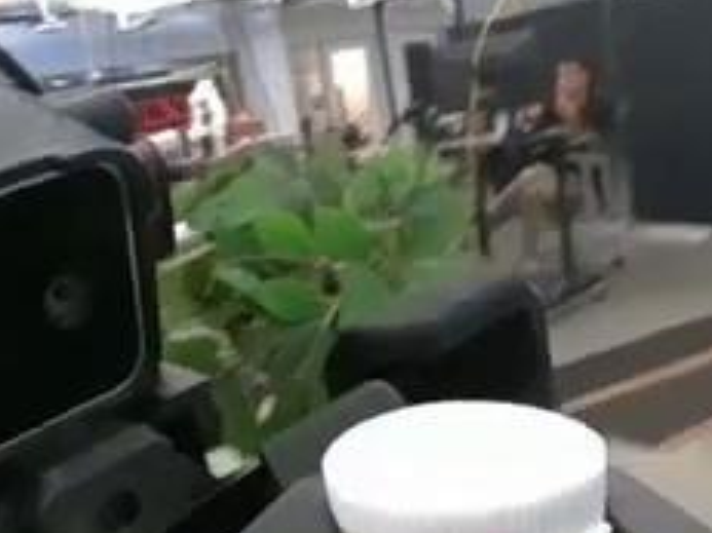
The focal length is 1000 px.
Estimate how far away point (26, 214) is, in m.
0.151
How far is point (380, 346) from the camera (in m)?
0.191
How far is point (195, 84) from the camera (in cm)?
488.2
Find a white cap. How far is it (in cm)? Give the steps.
Position in the image: (466, 482)
Edges: (328, 495), (605, 484)
Size in the image = √((605 - 328)² + (495 - 484)²) = 277 px
Actual size ≈ 2.5 cm
Distance = focal length × actual size / size in the image = 1000 × 2.5 / 277 = 9.0 cm
